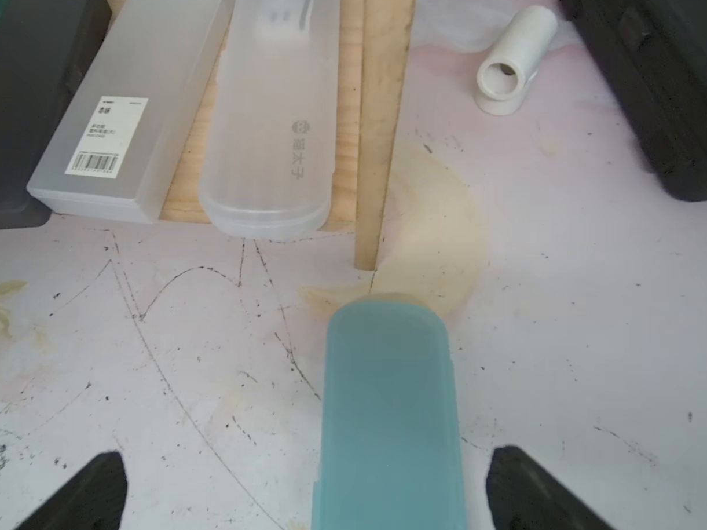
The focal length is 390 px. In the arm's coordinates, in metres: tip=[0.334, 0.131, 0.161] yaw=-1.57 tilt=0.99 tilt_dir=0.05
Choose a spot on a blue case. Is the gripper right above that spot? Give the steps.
Blue case: at (391, 449)
Going straight down, the gripper lands at: (324, 481)
Offset right in the picture ≈ 0.036 m
Offset up in the picture ≈ 0.014 m
Picture right, in the arm's axes = (cos(yaw), sin(yaw)) = (cos(-1.57), sin(-1.57)) = (0.001, -1.000)
Picture up, in the arm's axes = (-sin(yaw), cos(yaw)) = (1.000, 0.001)
Move = offset right × picture right + offset up × picture up = 0.036 × (0.001, -1.000) + 0.014 × (1.000, 0.001) = (0.014, -0.036) m
New position = tip + move = (0.334, 0.131) + (0.014, -0.036) = (0.348, 0.095) m
Length of the move = √(0.014² + (-0.036)²) = 0.039 m
Lined up (within 0.02 m)? 0.039 ≥ 0.02, so no
